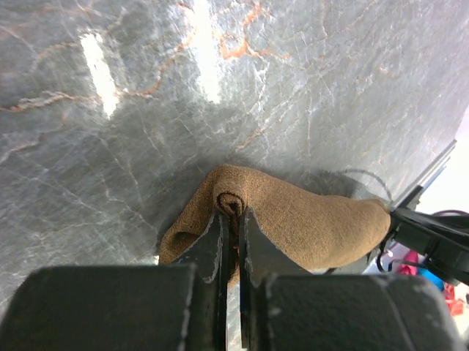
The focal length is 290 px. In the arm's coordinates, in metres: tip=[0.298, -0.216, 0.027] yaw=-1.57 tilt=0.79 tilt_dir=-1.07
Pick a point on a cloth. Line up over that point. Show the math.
Cloth: pixel (323, 232)
Spot straight below the gripper: (210, 195)
Offset right in the image ~ 0.062 m
Offset up in the image ~ -0.039 m
Image right, in the arm's axes = (cos(yaw), sin(yaw)) = (cos(-1.57), sin(-1.57)) = (0.001, -1.000)
Image up, in the arm's axes = (-sin(yaw), cos(yaw)) = (1.000, 0.001)
Move = offset right * image right + offset up * image up = 0.062 * (0.001, -1.000) + (-0.039) * (1.000, 0.001) = (-0.039, -0.062) m
Goal = tip + move = (0.298, -0.216) + (-0.039, -0.062) = (0.259, -0.278) m
Distance to move = sqrt((-0.039)**2 + (-0.062)**2) = 0.073 m
Lined up to begin with (within 0.02 m)? 0.073 >= 0.02, so no
